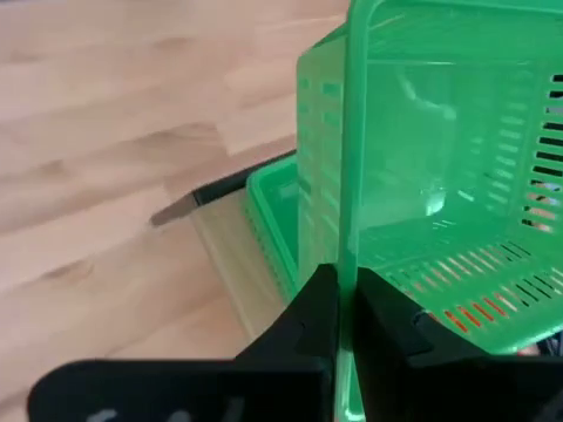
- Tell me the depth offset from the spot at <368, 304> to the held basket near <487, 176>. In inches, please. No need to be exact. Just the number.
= 6
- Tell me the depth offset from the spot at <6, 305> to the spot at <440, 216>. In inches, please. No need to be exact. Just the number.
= -4
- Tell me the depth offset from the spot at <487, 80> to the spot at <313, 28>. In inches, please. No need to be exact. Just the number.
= 12
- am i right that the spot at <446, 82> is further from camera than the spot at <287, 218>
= no
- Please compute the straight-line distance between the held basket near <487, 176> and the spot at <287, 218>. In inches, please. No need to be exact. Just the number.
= 5
